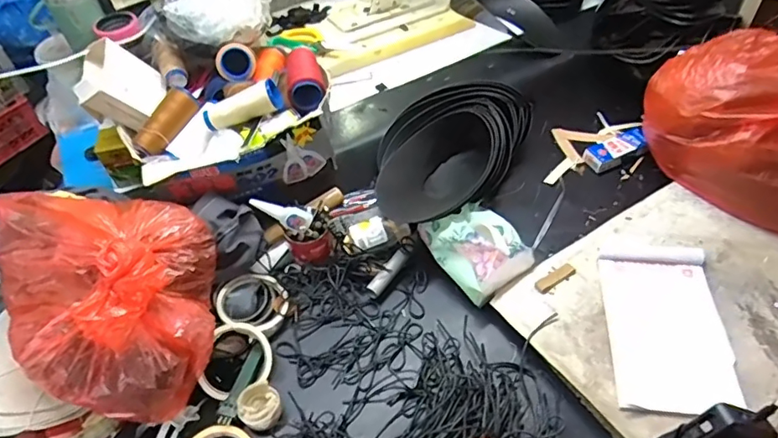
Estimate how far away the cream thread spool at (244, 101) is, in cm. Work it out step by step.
Edge pixels: (207, 124), (280, 90)
Actual size ≈ 10.8 cm
Size in the image = sqrt((280 - 207)^2 + (124 - 90)^2) = 81 px
Focal length ≈ 530 px
Distance from the camera = focal length * actual size / size in the image = 530 * 10.8 / 81 = 70.7 cm
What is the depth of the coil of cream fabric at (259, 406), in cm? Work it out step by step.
Edge pixels: (259, 382), (259, 431)
Actual size ≈ 5.9 cm
Size in the image = 431 - 382 = 49 px
Distance from the camera = focal length * actual size / size in the image = 530 * 5.9 / 49 = 63.8 cm
